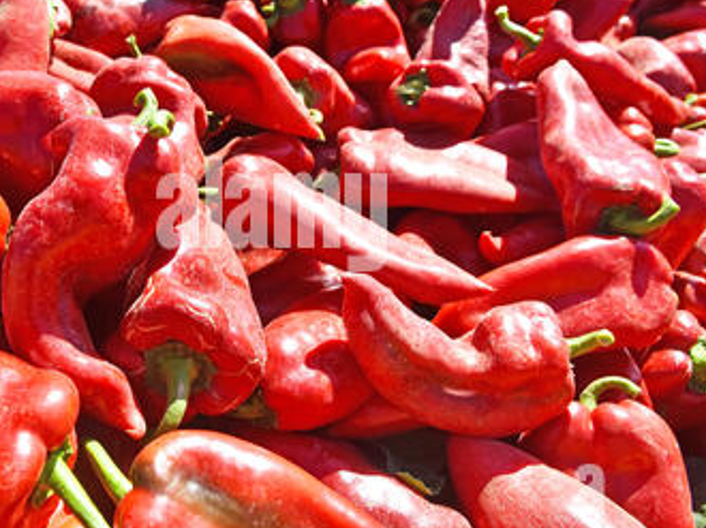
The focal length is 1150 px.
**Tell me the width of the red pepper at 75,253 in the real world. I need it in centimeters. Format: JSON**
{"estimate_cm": 5}

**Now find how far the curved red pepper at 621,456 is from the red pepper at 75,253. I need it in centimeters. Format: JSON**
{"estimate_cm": 25}

